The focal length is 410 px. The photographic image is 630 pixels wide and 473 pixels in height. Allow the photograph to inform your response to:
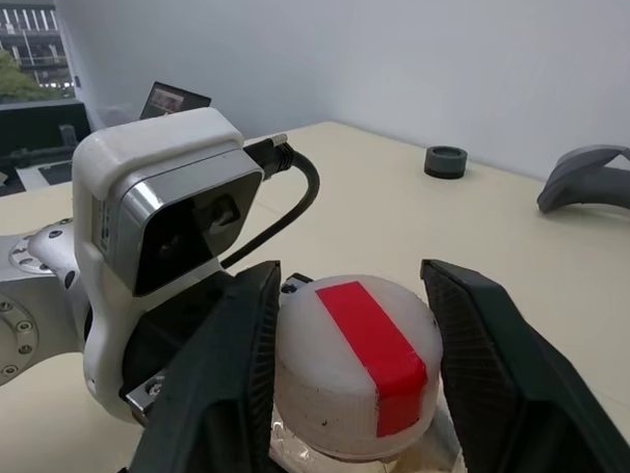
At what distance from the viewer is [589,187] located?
469 millimetres

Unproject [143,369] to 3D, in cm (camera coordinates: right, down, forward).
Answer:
(-5.6, 4.4, 13.3)

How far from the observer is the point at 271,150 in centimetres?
13.8

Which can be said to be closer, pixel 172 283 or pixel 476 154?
pixel 172 283

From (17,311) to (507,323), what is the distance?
17.0 cm

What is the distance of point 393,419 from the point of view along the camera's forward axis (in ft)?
0.264

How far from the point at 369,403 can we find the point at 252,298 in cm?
3.0

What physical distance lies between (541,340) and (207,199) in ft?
0.269

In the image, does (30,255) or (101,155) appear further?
(30,255)

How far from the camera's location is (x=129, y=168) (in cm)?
9.8

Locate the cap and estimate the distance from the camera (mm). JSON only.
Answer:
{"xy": [357, 362], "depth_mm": 80}

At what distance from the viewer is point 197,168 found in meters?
0.107

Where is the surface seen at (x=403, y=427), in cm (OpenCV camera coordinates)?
(1.8, 3.9, 8.3)

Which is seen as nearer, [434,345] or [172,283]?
[434,345]

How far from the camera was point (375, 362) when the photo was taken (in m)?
0.079

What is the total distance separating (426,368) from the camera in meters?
0.082

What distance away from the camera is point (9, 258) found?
0.516ft

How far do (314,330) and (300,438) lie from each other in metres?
0.024
